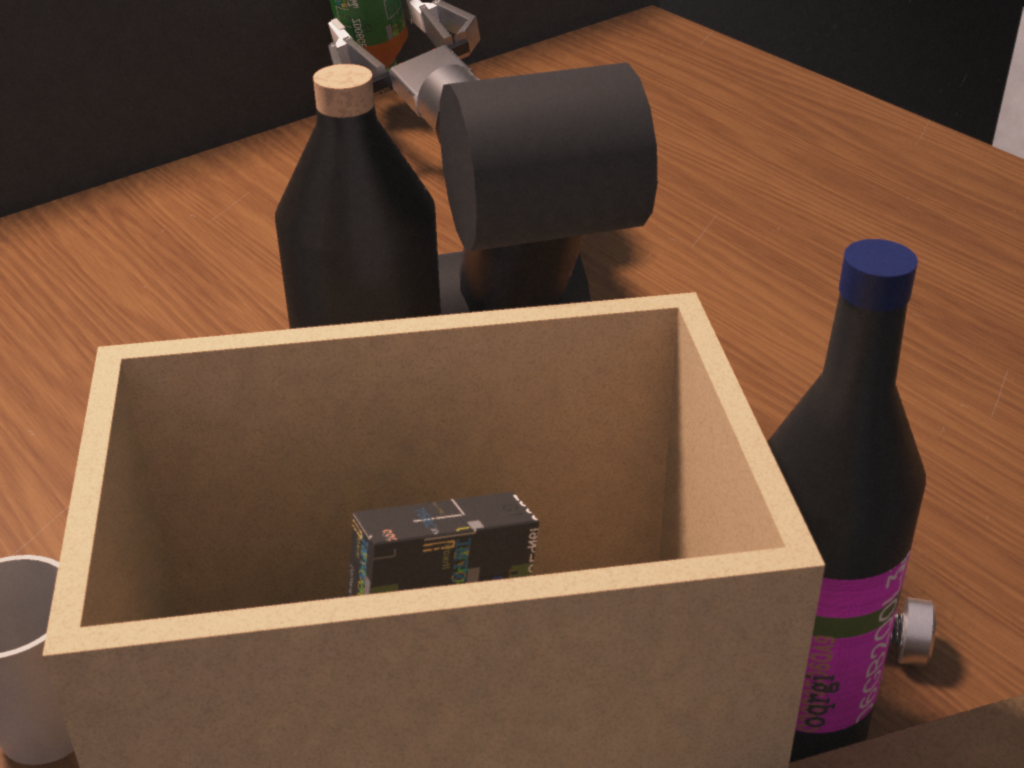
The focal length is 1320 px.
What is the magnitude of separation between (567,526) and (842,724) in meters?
0.181

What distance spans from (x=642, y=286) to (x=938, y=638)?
412 mm

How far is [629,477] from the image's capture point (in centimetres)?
73.4

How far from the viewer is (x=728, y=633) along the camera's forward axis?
53.8 centimetres

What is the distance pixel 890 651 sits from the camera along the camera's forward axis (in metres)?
0.773

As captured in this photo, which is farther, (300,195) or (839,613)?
(300,195)

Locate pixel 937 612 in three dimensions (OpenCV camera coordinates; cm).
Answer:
(25.6, 13.8, 79.7)

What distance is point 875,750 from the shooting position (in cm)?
67.1

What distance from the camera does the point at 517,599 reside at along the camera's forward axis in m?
0.509

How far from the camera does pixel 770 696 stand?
566mm

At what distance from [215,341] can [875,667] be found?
0.366 metres

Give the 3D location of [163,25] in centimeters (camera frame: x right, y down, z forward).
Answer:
(-31.8, -32.7, 120.6)

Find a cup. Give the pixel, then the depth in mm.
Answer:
(24, 667), 661 mm

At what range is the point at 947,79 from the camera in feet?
9.924

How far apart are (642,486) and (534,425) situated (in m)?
0.080

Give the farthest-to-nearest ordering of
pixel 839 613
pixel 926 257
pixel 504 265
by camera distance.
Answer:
pixel 926 257, pixel 504 265, pixel 839 613

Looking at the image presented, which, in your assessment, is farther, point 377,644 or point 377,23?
point 377,23

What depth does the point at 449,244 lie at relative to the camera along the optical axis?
1148mm
